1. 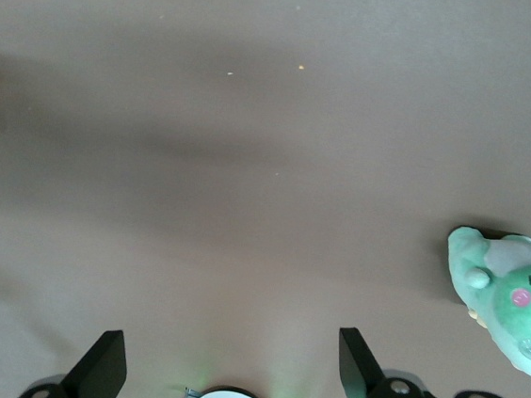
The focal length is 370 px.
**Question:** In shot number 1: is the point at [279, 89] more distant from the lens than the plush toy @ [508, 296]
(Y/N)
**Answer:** Y.

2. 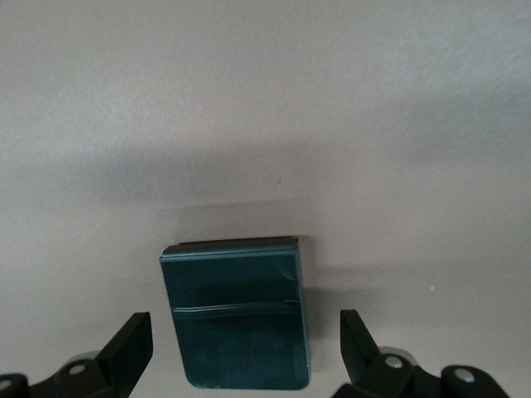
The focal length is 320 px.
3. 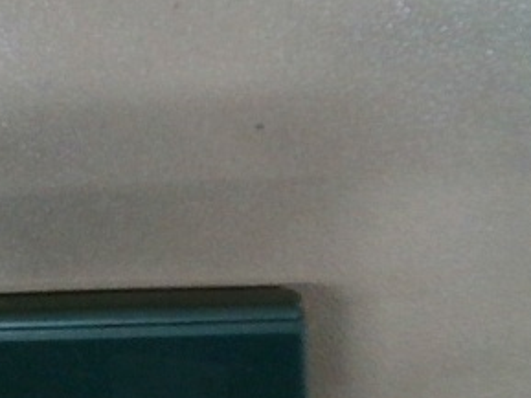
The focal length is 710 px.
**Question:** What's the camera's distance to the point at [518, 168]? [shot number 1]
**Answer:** The z-distance from the camera to the point at [518, 168] is 17.3 inches.

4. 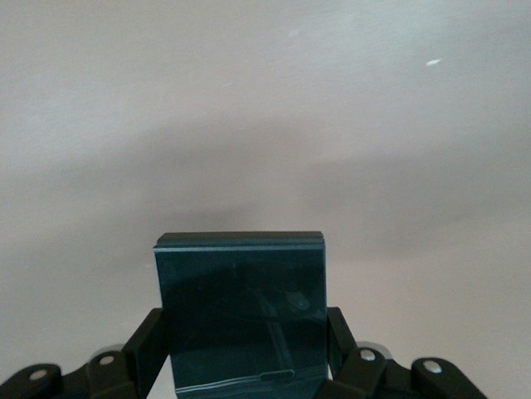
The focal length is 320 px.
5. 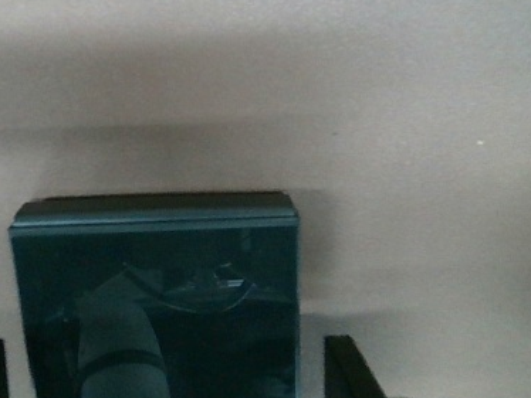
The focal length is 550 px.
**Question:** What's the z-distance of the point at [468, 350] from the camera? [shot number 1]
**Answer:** The camera sees the point at [468, 350] at a depth of 22.2 inches.

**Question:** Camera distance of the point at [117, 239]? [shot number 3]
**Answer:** From the look of it, the point at [117, 239] is 5.2 inches from the camera.

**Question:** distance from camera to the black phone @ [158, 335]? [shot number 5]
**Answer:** The black phone @ [158, 335] sits 5.3 inches from the camera.

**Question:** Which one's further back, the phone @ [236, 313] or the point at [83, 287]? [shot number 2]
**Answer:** Out of the phone @ [236, 313] and the point at [83, 287], the one further from the camera is the point at [83, 287].

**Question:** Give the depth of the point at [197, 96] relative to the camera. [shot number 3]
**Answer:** The camera depth at the point at [197, 96] is 5.0 inches.

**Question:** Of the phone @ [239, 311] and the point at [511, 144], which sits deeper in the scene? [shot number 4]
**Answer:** Comparing how far the phone @ [239, 311] and the point at [511, 144] are from the camera, the farther is the point at [511, 144].

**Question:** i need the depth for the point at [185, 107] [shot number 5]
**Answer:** The point at [185, 107] is at a depth of 5.3 inches.

